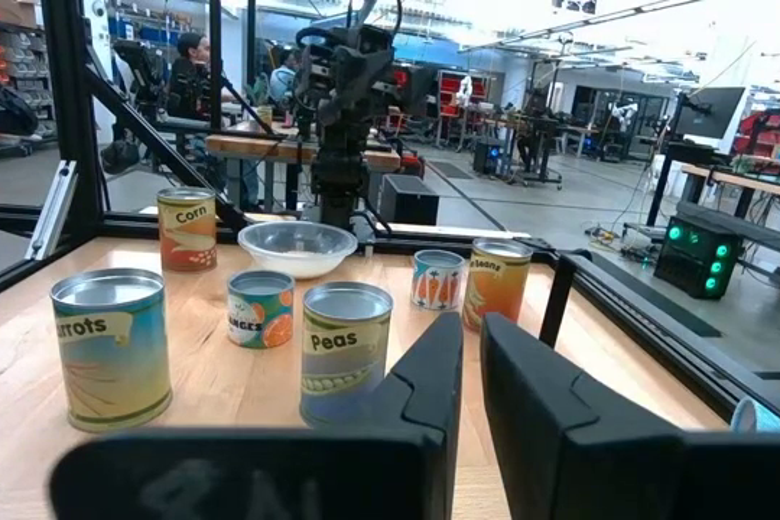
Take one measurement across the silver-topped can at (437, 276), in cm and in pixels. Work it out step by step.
Actual span ~ 7.8 cm
Edges: (435, 310), (440, 251)
Apparent span = sqrt((440 - 435)**2 + (310 - 251)**2) = 59 px
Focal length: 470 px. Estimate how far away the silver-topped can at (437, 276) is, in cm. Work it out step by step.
Distance = focal length * actual span / apparent span = 470 * 7.8 / 59 = 62.1 cm
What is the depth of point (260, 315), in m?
0.441
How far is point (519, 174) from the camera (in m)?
5.382
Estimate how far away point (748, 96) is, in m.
3.494
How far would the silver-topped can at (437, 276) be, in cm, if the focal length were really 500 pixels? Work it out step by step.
Distance = focal length * actual span / apparent span = 500 * 7.8 / 59 = 66.1 cm
